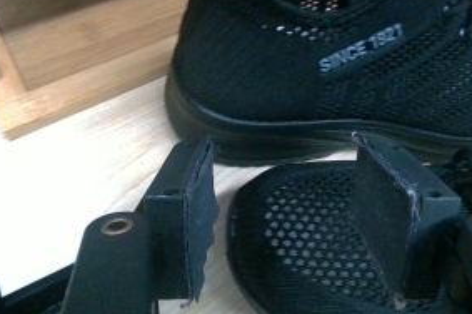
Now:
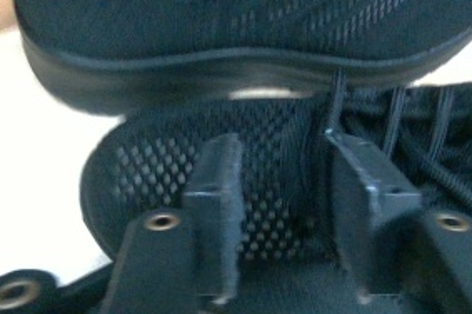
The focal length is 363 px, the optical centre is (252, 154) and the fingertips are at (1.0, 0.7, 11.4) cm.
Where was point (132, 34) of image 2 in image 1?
[272, 102]
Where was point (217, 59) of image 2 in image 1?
[334, 126]
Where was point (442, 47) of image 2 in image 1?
out of view
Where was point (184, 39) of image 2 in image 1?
[313, 109]
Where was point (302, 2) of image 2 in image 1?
[415, 85]
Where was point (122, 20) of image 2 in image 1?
[267, 91]
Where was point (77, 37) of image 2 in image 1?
[227, 100]
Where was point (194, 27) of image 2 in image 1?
[324, 100]
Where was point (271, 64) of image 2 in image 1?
[376, 134]
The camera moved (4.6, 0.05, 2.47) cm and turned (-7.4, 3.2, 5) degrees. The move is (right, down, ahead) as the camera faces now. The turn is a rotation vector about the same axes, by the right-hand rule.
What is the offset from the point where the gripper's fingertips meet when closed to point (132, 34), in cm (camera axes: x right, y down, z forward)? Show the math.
Same point in image 1: (272, 102)
Lens distortion: small
Without the rotation = (272, 102) rotated by (7.4, -3.2, -5) degrees = (245, 52)
Disparity in x = 245 - 132 = 113 px
Pixels from centre = 245 - 252 = -7 px
Depth = (focal length · move right - pixels from centre · move ahead) / disparity = (363 · 4.6 - (-7) · 2.47) / 113 = (1669.8 - (-17.29)) / 113 = 1687.09 / 113 = 14.9 cm
Right of the camera = (x - centre x) · depth / focal length = (132 - 252) · 14.9 / 363 = -4.9 cm
Down from the camera = (y - centre y) · depth / focal length = (34 - 154) · 14.9 / 363 = -4.9 cm
From the fingertips = (right, down, depth) - fingertips = (-4.9, -4.9, 14.9) - (1.0, 0.7, 11.4) = (-5.9, -5.6, 3.5) cm
Would the fingertips close on that exact spot? no
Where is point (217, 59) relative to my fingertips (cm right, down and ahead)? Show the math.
Same point in image 1: (334, 126)
Lens distortion: small
Without the rotation = (334, 126) rotated by (7.4, -3.2, -5) degrees = (310, 72)
Disparity in x = 310 - 217 = 93 px
Pixels from centre = 310 - 252 = 58 px
Depth = (focal length · move right - pixels from centre · move ahead) / disparity = (363 · 4.6 - 58 · 2.47) / 93 = (1669.8 - 143.26) / 93 = 1526.54 / 93 = 16.4 cm
Right of the camera = (x - centre x) · depth / focal length = (217 - 252) · 16.4 / 363 = -1.6 cm
Down from the camera = (y - centre y) · depth / focal length = (59 - 154) · 16.4 / 363 = -4.3 cm
From the fingertips = (right, down, depth) - fingertips = (-1.6, -4.3, 16.4) - (1.0, 0.7, 11.4) = (-2.6, -5.0, 5.0) cm
Would the fingertips close on that exact spot? no
